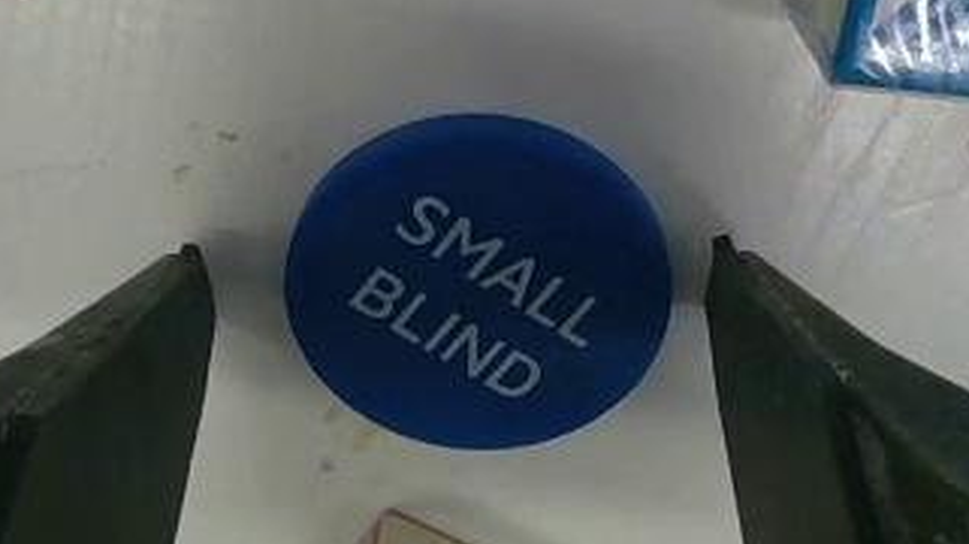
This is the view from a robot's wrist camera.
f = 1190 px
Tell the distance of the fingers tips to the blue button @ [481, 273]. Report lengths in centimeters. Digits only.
0.4

